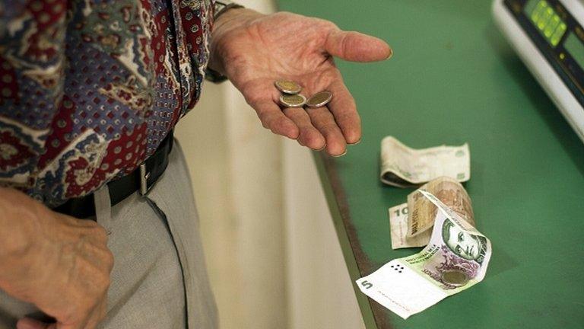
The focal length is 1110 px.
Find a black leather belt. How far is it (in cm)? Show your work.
Location: (125, 183)
Edges: (65, 214), (172, 148)
Apparent span = √((172 − 65)² + (214 − 148)²) = 126 px
Actual span ≈ 13.4 cm
Distance = focal length × actual span ÷ apparent span = 1110 × 13.4 ÷ 126 = 118.0 cm
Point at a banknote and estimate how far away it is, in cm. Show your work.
Location: (432, 266)
Edges: (379, 302), (480, 234)
Apparent span = √((480 − 379)² + (302 − 234)²) = 122 px
Actual span ≈ 13.2 cm
Distance = focal length × actual span ÷ apparent span = 1110 × 13.2 ÷ 122 = 120.1 cm
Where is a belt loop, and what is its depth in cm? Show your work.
Location: (103, 206)
Edges: (102, 186), (103, 224)
Apparent span = √((103 − 102)² + (224 − 186)²) = 38 px
Actual span ≈ 3.9 cm
Distance = focal length × actual span ÷ apparent span = 1110 × 3.9 ÷ 38 = 113.9 cm
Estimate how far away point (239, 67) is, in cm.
134.1
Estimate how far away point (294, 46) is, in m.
1.36
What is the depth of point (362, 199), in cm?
131.6
